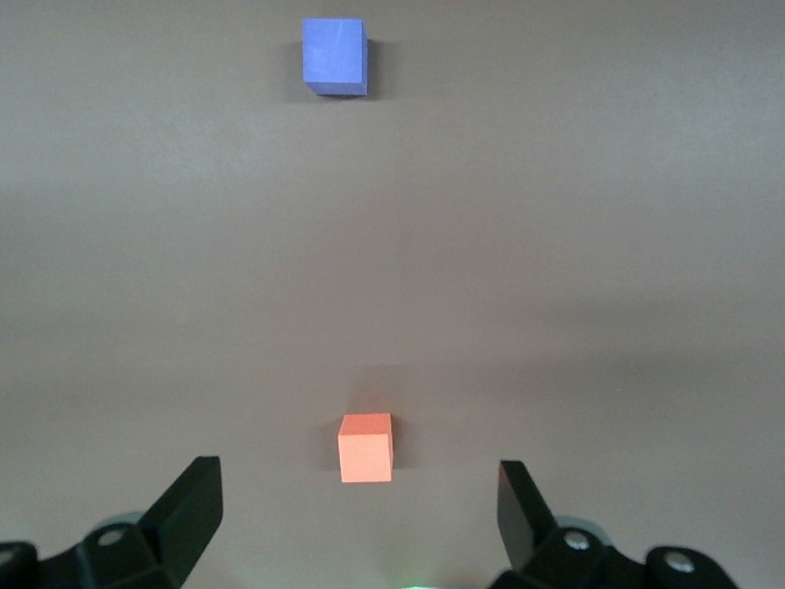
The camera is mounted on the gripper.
### With a dark bar growing down from the image's top, would the orange block near [366, 448] stay uncovered longer than the purple block near [334, 55]?
(A) no
(B) yes
B

### Turn this photo upside down. Is the gripper then to the left or right of the purple block near [334, 55]?
(A) right
(B) left
B

